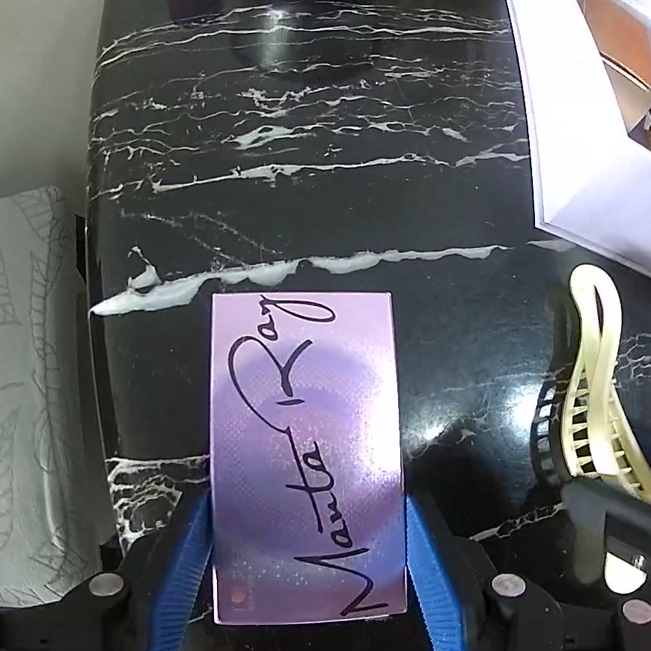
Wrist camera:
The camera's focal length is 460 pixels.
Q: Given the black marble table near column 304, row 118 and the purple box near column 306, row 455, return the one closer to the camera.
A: The purple box is in front.
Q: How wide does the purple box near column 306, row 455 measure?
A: I'd put it at 4.9 centimetres.
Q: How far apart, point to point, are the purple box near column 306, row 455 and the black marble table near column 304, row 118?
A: Around 12.7 centimetres, point to point.
